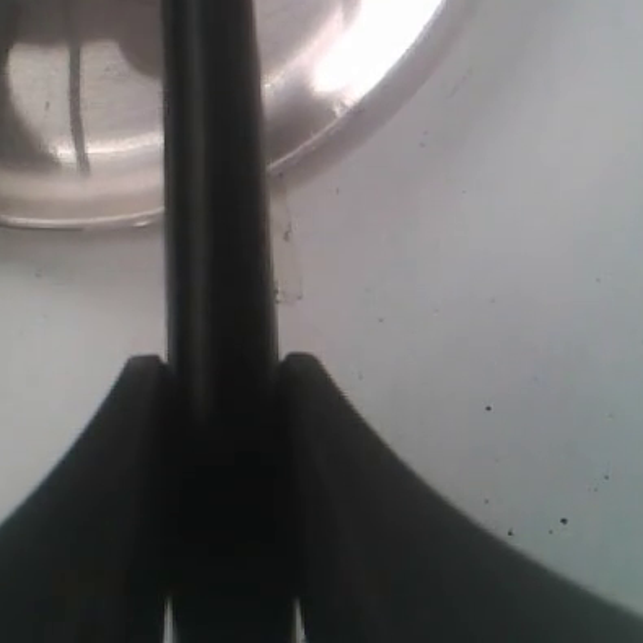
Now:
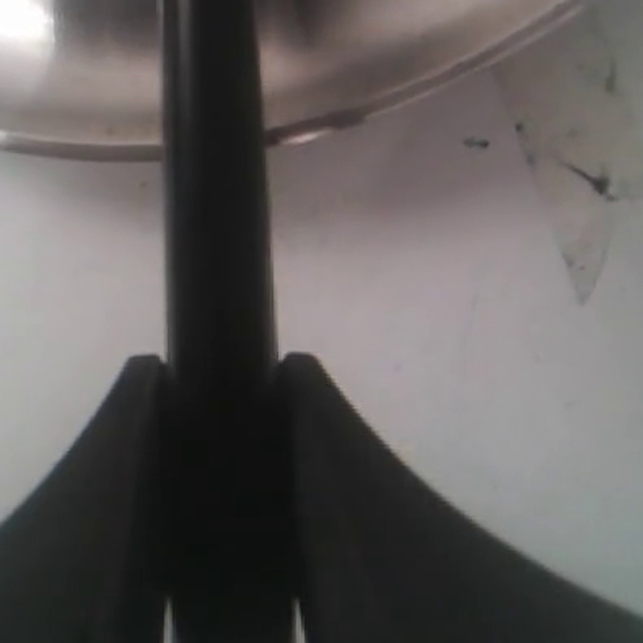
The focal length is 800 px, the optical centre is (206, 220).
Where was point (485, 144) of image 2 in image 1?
hidden
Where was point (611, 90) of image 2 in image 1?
[286, 239]
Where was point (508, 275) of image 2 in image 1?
hidden
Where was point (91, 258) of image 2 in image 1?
out of view
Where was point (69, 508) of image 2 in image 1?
on the gripper
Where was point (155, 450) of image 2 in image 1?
on the gripper
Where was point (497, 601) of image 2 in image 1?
on the gripper
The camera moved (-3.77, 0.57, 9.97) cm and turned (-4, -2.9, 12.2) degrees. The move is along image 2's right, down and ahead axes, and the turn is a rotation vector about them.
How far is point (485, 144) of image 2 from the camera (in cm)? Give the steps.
In image 1: hidden, so can't triangulate
Depth by eye ≈ 15.3 cm
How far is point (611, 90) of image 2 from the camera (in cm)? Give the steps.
In image 1: (286, 239)
Lens distortion: small
With the camera's turn undone = (286, 239) rotated by (4, 2.9, -12.2) degrees = (323, 162)
Disparity in x = 323 − 611 = -288 px
Pixels from centre = 323 − 206 = 117 px
Depth = (focal length × move right − pixels from centre × move ahead) ÷ disparity = (800 × (-3.77) − 117 × 9.97) ÷ (-288) = (-3016 − 1166.49) ÷ (-288) = -4182.49 ÷ (-288) = 14.5 cm
